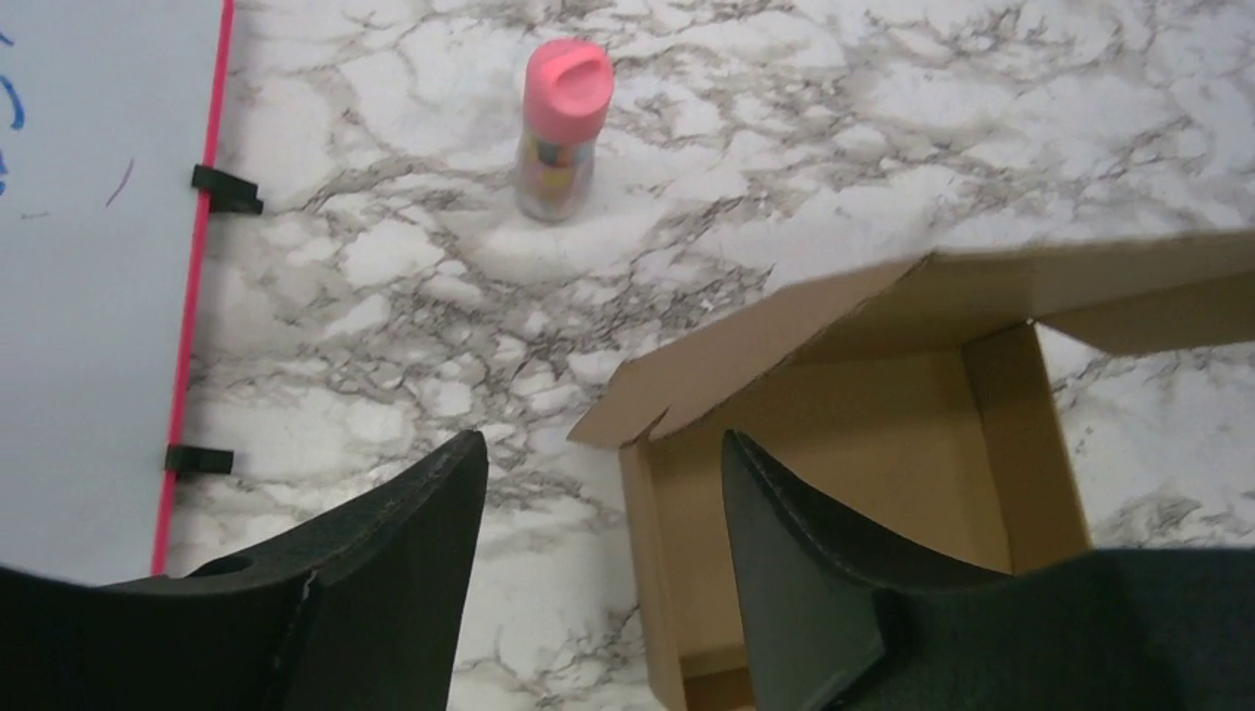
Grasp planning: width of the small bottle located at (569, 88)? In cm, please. 3.6 centimetres.
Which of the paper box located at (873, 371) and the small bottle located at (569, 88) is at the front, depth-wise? The small bottle.
